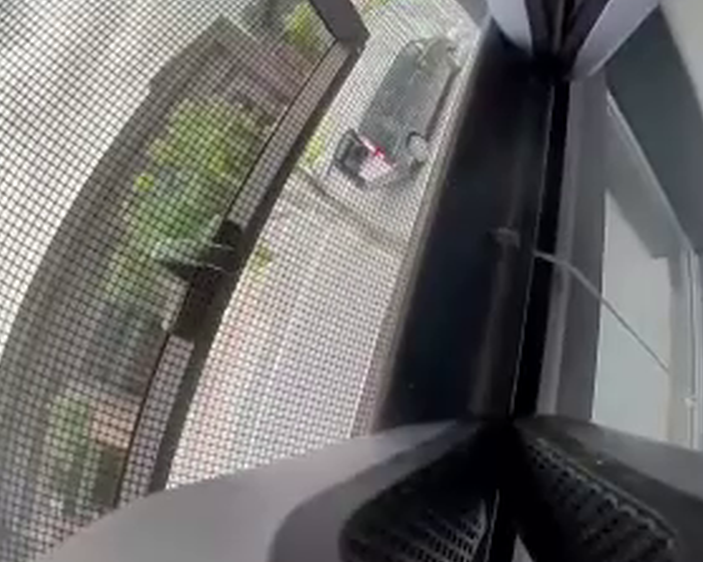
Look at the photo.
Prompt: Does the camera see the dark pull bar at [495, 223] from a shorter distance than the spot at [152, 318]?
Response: Yes

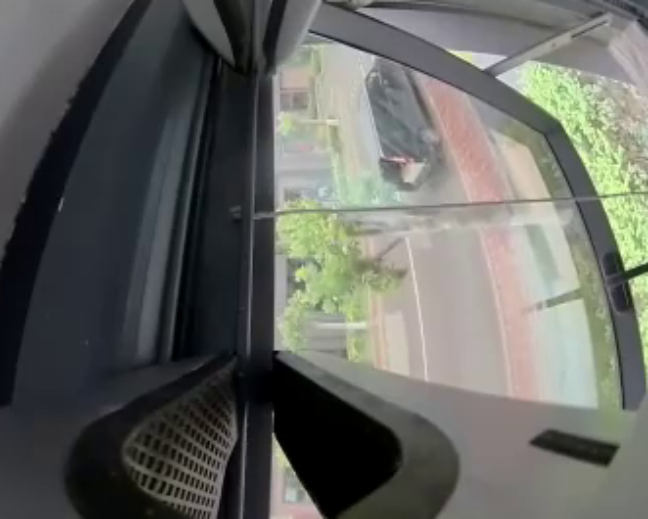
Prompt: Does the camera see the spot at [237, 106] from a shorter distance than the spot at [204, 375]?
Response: No

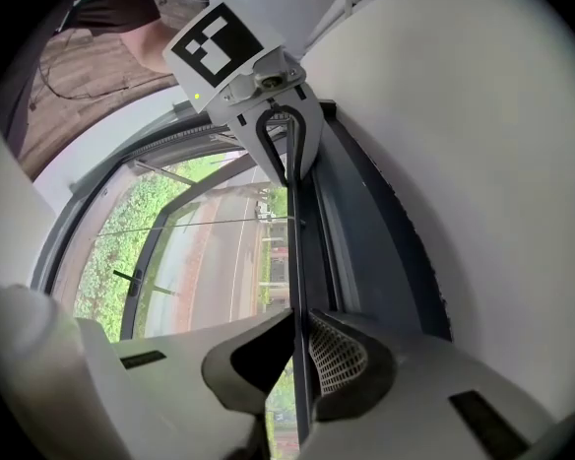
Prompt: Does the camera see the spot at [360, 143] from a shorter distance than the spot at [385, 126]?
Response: No

